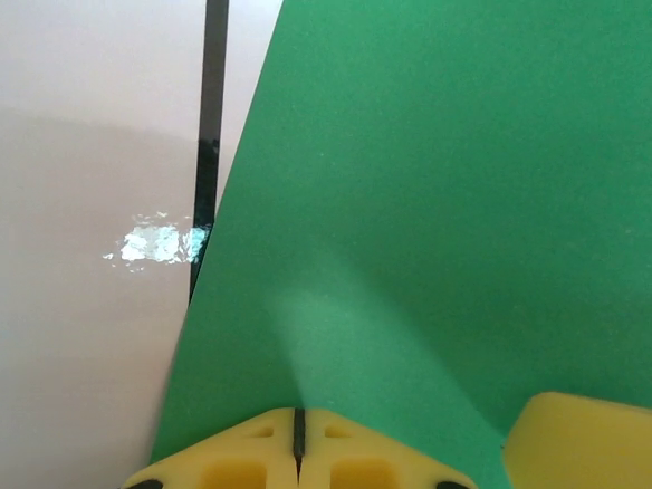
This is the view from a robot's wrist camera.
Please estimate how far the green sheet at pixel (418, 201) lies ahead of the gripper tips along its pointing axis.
0.9in
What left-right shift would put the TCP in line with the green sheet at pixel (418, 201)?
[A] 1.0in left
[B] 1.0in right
[B]
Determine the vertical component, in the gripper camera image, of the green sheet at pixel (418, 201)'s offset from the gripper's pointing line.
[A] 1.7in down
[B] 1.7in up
[B]
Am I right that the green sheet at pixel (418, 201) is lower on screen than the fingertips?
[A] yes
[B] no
[B]
